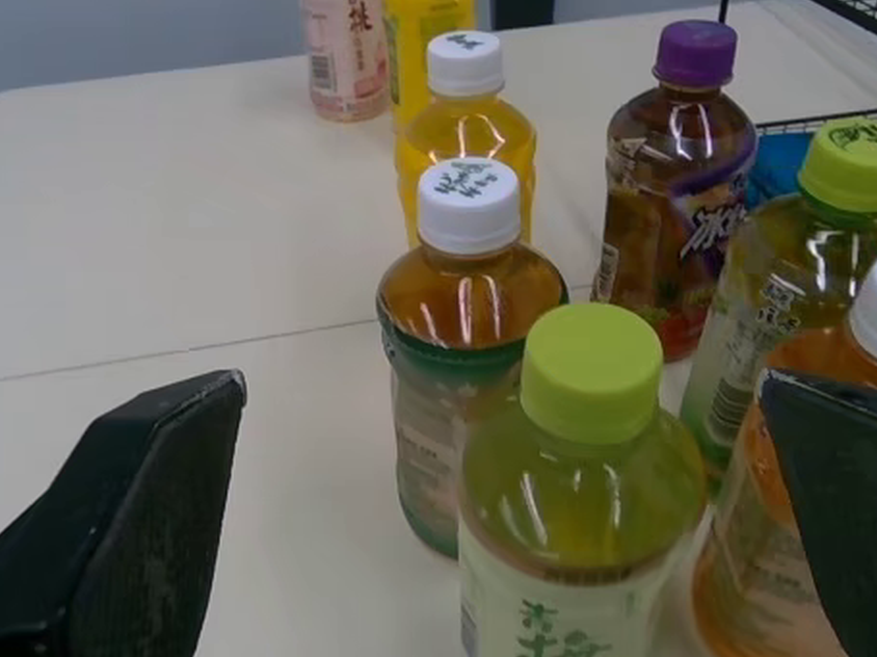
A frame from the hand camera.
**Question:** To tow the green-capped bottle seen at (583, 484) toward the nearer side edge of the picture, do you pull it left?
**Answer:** no

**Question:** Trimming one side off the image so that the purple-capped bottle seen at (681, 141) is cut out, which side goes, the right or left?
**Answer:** right

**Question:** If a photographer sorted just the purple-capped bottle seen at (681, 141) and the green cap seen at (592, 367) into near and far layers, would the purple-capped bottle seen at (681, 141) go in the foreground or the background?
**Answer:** the background

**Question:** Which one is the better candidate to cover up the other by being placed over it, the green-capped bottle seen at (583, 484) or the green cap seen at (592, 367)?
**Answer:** the green-capped bottle

